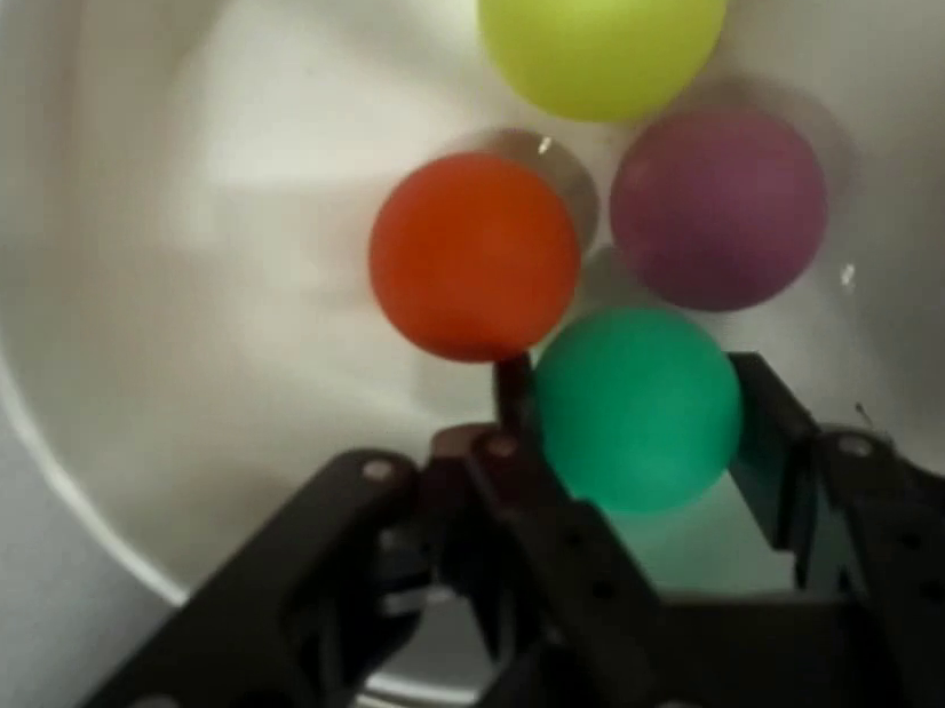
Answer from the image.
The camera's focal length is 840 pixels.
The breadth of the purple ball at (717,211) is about 37mm.
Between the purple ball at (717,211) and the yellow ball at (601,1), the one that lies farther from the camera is the purple ball.
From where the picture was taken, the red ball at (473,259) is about 137mm away.
